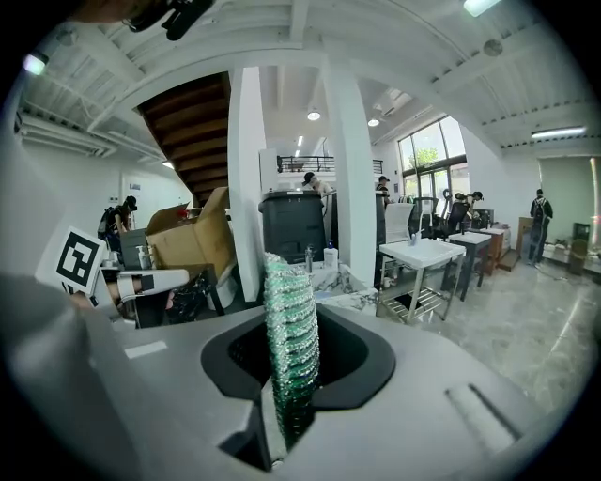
Compare the depth of the spot at pixel <424, 190> and the spot at pixel <355, 341>. Which is farther?
The farther one is the spot at pixel <424, 190>.
In three-dimensional space, how far apart are the spot at pixel <283, 143> and the spot at pixel <172, 191>?
Roughly 4.4 m.
Give the depth of the spot at pixel <172, 191> relative to the camera.
That's 1.8 m.
Is it more than 1 m from the camera to the spot at pixel <260, 183>? Yes or no?
yes
How much distance separates the camera from the spot at pixel <283, 143>?
Roughly 4.9 m from the viewpoint.
Need the closer of the spot at pixel <297, 162> and the spot at pixel <348, 123> to the camera.
Pretty sure it's the spot at pixel <348, 123>.
Distance from the spot at pixel <355, 341> to the spot at pixel <260, 183>?
They're about 2.2 m apart.
